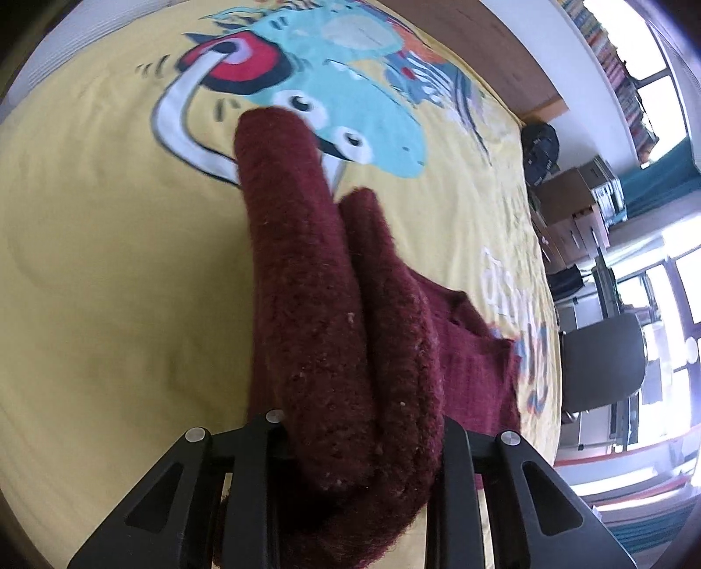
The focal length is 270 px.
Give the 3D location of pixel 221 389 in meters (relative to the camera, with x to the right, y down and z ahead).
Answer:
(-0.101, 0.073, 0.175)

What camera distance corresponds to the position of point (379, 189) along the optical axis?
33.6 centimetres

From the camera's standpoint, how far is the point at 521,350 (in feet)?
1.50

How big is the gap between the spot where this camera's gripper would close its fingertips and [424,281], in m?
0.21

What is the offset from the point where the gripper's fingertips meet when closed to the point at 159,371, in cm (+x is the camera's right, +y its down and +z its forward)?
(-14.2, 2.3, 2.1)

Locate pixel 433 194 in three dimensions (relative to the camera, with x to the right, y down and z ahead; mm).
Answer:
(131, -164, 411)

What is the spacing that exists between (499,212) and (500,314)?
330 mm

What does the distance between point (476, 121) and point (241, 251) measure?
3.430ft

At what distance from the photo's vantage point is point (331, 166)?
300 millimetres

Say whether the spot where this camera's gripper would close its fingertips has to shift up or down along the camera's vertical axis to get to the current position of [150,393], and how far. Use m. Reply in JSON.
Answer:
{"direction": "down", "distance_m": 0.038}

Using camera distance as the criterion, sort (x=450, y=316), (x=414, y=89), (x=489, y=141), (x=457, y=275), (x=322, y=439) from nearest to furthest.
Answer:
1. (x=322, y=439)
2. (x=450, y=316)
3. (x=457, y=275)
4. (x=414, y=89)
5. (x=489, y=141)

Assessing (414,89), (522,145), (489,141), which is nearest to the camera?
(414,89)

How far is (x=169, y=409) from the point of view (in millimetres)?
147

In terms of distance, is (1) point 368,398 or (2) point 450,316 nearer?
(1) point 368,398

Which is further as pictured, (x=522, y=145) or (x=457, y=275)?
(x=522, y=145)

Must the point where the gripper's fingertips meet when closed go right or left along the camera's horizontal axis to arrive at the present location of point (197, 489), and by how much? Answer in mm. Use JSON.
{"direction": "left", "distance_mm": 38}

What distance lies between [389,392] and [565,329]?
7.261 feet

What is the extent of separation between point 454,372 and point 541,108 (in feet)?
5.61

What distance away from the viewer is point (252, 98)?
26.3 cm

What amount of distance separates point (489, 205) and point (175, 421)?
2.267ft

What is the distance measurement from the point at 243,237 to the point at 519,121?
1.68 m

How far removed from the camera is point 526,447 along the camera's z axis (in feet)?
0.18

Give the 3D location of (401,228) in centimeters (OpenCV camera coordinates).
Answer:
(6.1, -8.3, 33.5)

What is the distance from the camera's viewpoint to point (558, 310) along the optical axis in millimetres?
1662

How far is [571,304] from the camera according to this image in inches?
62.24

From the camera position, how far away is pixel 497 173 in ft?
2.45
